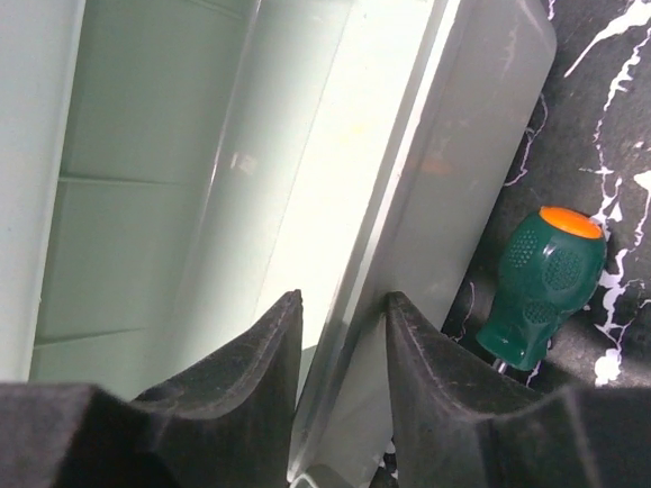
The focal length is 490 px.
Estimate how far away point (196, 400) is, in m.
0.069
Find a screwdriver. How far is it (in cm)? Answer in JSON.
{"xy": [552, 261], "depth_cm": 16.5}
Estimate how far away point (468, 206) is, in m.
0.178
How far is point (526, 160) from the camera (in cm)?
19.9
